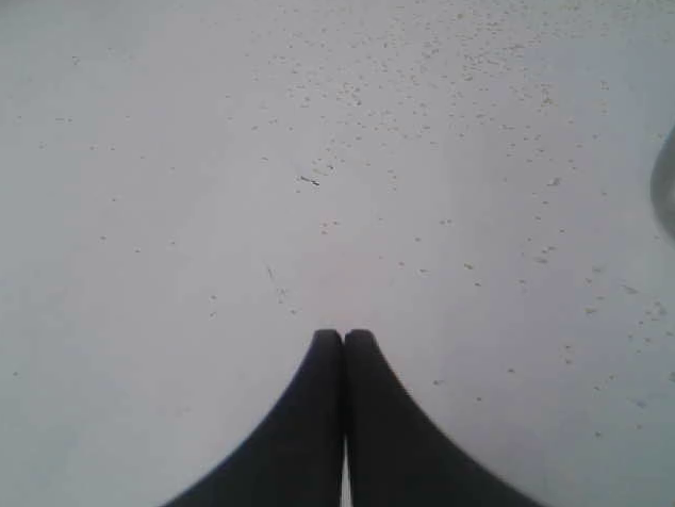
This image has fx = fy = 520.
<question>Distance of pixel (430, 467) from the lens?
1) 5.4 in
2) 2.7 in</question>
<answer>2)</answer>
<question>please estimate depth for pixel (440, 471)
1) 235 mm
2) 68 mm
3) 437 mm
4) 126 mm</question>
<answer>2)</answer>
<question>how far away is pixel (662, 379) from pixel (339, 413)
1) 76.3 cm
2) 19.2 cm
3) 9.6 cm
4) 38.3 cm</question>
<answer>2)</answer>
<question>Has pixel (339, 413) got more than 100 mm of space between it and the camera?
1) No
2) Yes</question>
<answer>1)</answer>
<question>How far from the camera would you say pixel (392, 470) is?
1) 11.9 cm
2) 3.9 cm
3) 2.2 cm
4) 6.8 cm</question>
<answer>4)</answer>
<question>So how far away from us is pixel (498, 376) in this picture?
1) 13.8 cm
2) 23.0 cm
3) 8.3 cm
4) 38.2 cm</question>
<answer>2)</answer>
